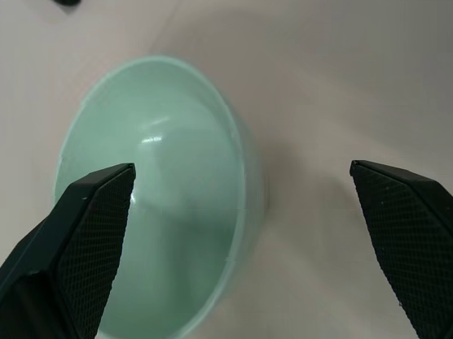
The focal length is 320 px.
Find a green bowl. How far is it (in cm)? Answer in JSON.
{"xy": [157, 192], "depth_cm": 18.4}
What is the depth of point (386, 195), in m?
0.084
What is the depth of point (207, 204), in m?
0.162
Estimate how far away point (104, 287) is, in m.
0.076
